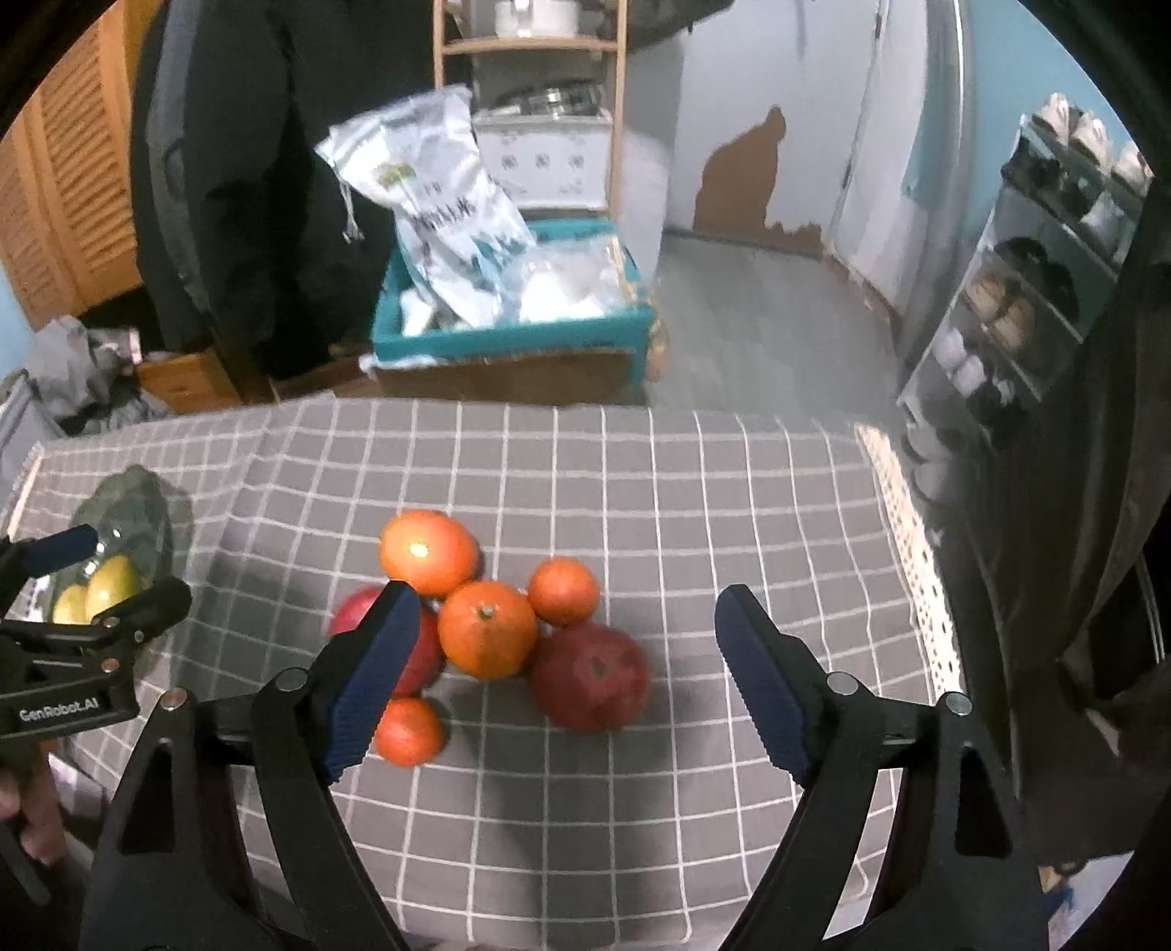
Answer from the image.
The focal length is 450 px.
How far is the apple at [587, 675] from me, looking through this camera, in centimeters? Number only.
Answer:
22.4
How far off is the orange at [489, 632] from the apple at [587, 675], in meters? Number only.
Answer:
0.061
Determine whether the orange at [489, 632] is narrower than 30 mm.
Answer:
No
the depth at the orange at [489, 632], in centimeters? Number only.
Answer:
24.4
